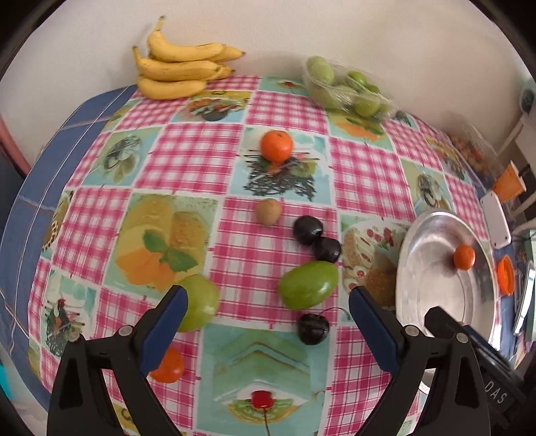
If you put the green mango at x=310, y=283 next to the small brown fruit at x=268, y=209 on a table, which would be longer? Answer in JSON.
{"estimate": "green mango"}

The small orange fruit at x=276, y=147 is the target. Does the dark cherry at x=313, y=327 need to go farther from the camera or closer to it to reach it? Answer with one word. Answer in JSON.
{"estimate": "farther"}

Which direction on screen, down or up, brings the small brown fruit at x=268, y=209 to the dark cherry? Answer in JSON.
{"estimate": "down"}

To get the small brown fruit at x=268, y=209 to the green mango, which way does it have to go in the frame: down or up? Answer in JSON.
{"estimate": "down"}

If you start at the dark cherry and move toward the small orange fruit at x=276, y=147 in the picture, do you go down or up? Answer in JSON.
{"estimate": "up"}

